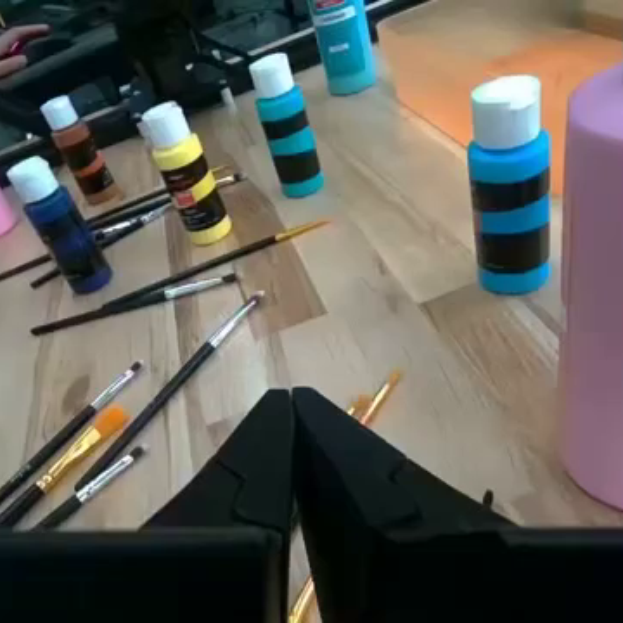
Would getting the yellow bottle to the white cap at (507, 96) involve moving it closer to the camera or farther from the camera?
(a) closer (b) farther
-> a
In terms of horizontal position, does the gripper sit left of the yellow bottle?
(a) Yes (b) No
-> b
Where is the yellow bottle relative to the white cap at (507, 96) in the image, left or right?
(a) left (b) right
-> a
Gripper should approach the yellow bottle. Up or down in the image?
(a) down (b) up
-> b
